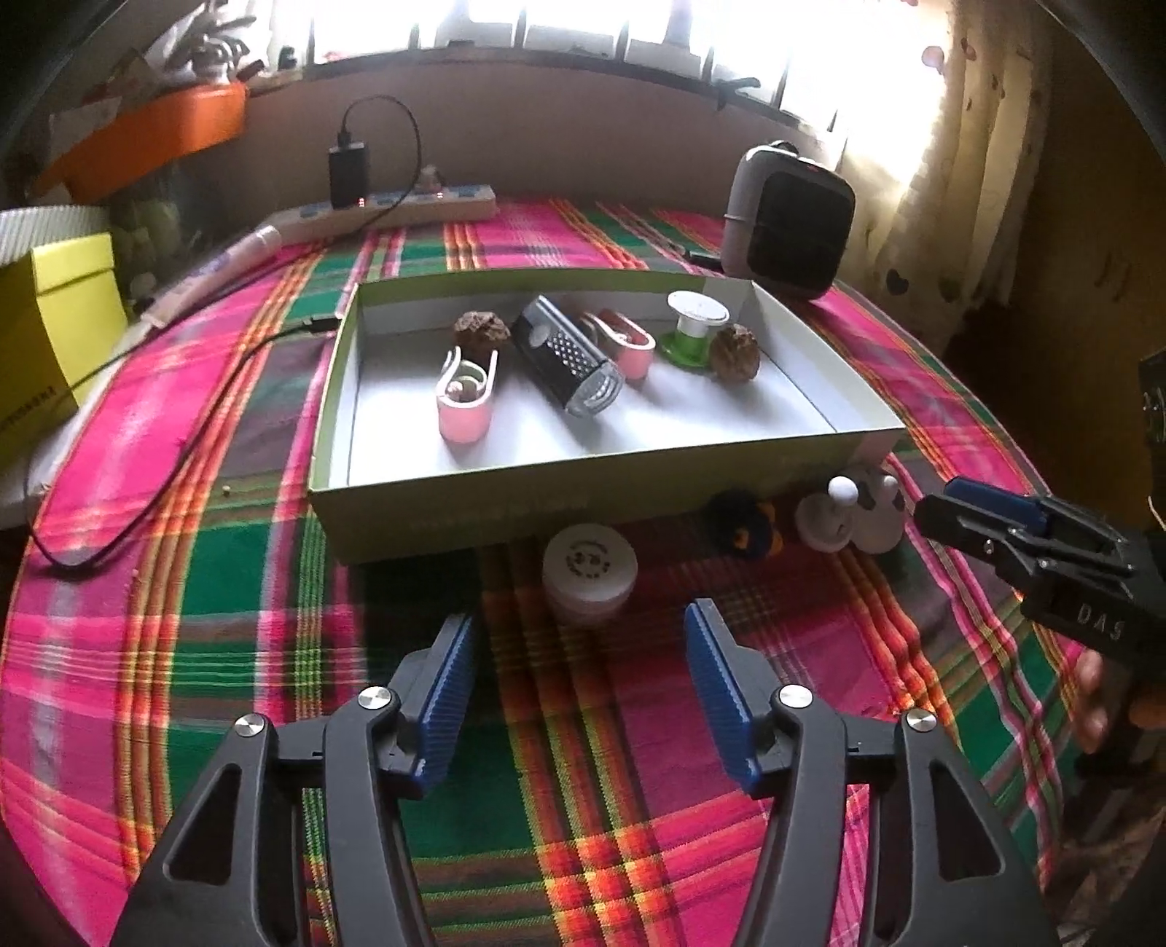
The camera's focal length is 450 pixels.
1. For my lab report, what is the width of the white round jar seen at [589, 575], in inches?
~1.1 in
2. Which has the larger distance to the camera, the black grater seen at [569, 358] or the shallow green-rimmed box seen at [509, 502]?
the black grater
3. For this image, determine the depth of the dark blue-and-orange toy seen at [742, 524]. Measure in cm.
~14.9 cm
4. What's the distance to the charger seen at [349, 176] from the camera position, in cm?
~31.8 cm
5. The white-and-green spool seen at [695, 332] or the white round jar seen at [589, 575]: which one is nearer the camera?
the white round jar
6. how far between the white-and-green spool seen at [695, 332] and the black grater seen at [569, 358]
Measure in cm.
~8.2 cm
